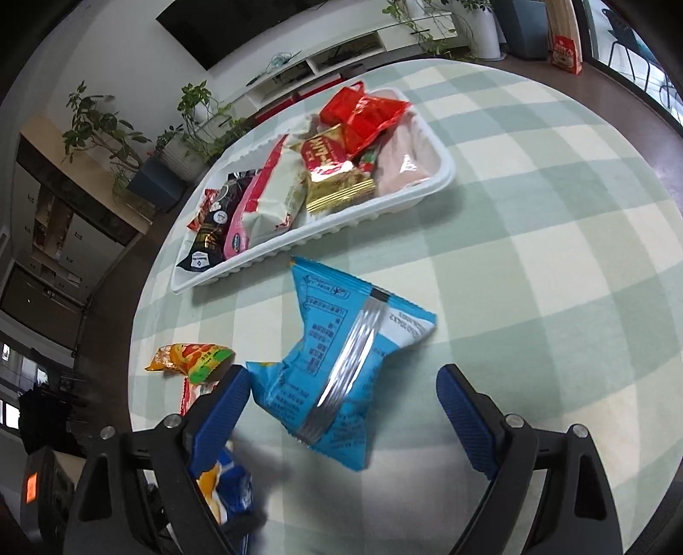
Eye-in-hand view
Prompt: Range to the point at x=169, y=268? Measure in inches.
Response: Its depth is about 12.8 inches.

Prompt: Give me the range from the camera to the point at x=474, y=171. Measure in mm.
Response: Maybe 166 millimeters.

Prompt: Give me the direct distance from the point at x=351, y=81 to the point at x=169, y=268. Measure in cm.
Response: About 41.6 centimeters.

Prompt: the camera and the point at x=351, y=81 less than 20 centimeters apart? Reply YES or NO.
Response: NO

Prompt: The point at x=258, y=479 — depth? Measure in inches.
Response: Maybe 5.5 inches.

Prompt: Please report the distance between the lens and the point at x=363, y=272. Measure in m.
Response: Somewhere near 0.172 meters.

